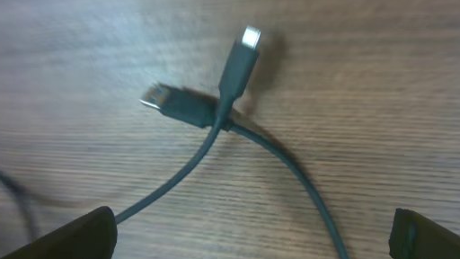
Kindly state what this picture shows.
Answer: The picture shows two dark cable ends with metal-tipped connectors crossing each other on a brown wooden surface.
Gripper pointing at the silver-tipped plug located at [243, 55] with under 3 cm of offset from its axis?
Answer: no
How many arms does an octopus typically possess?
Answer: An octopus typically possesses eight arms.
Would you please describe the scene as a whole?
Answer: Two dark cable ends with metallic tips cross one another on a brown, wood-grained surface. Dark, rounded shapes, apparently the tips of a gripper, appear at the lower left and lower right edges. Parts of the view are blurred, and a soft sheen of light is visible on the surface.
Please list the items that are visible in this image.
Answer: Dark cables with metal-tipped connectors, a wooden surface, dark gripper tips
